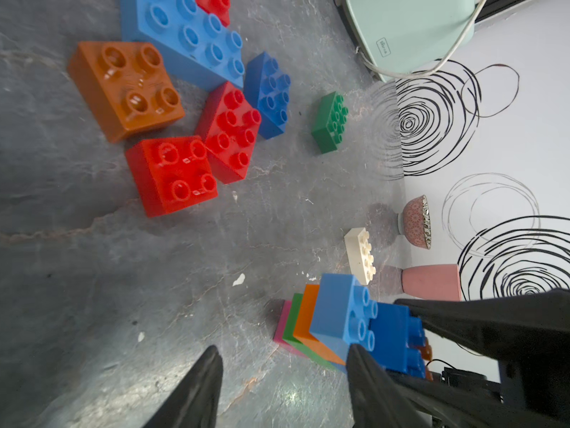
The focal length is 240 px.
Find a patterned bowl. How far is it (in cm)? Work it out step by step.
Pixel: (417, 222)
Opposite edges: (413, 199), (418, 246)
Apparent size = √((418 − 413)² + (246 − 199)²) = 47 px
Real size ≈ 9.9 cm
Distance = focal length × real size / apparent size = 240 × 9.9 / 47 = 50.6 cm
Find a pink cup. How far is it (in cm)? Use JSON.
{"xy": [430, 283], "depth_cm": 50.7}
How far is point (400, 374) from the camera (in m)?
0.122
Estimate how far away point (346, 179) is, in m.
0.333
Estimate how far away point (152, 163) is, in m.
0.106
